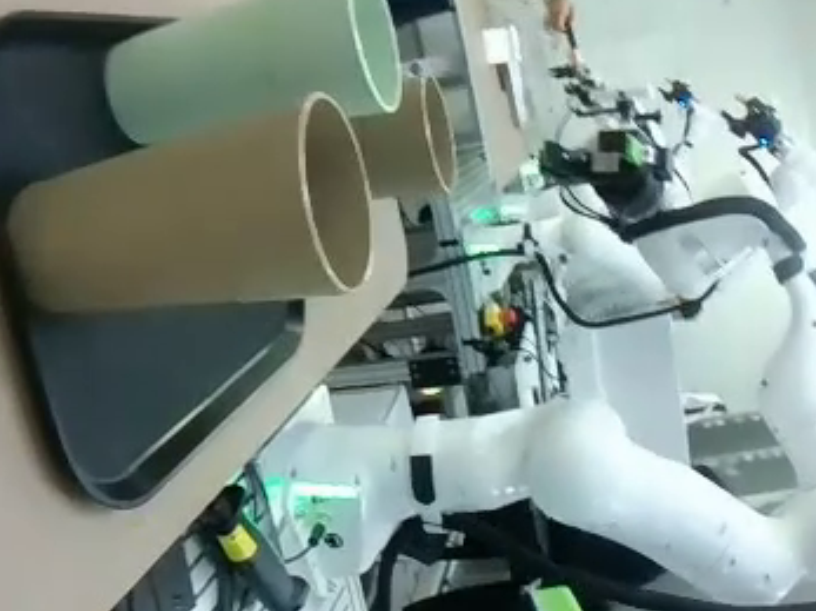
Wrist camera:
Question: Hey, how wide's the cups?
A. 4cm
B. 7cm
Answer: B

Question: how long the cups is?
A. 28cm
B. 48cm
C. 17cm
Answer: C

